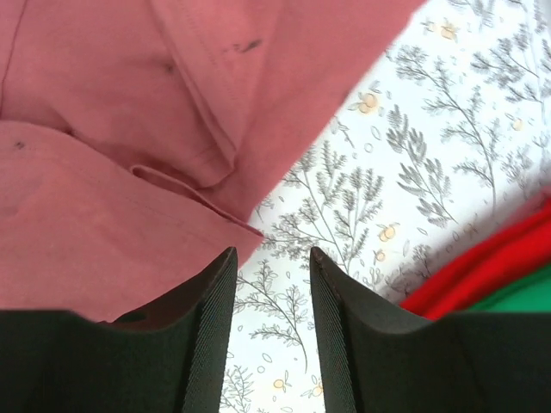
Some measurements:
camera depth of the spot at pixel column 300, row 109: 21.4 centimeters
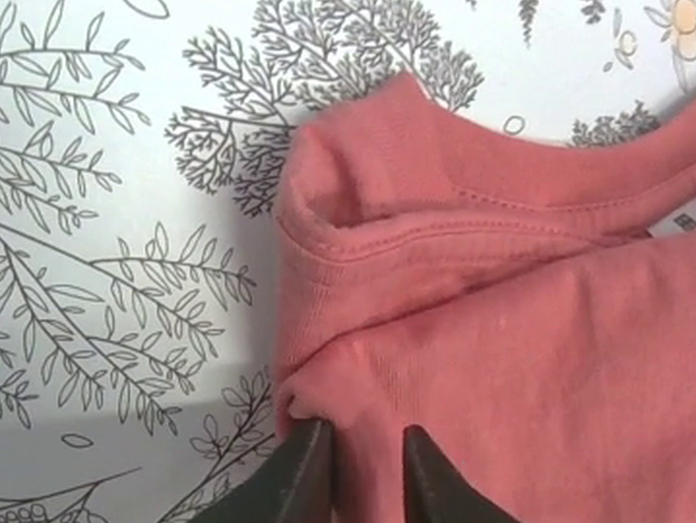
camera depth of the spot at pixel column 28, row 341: 14.0 centimeters
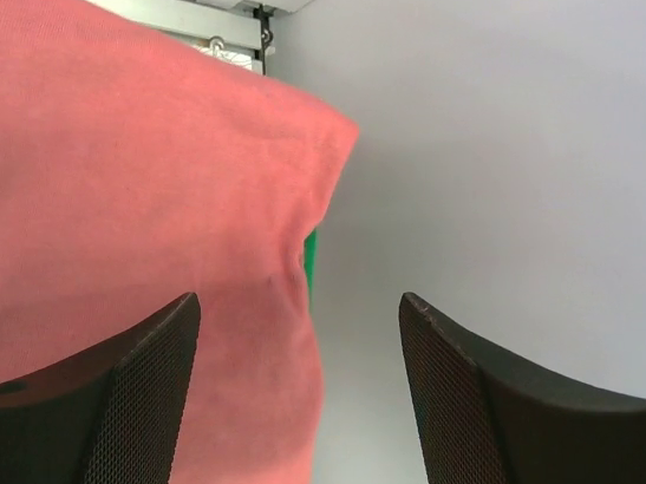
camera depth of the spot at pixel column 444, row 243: 25.2 centimeters
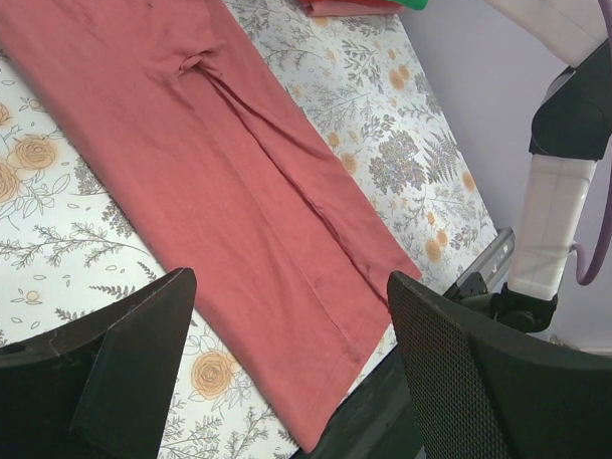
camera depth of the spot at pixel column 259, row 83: 46.9 centimeters
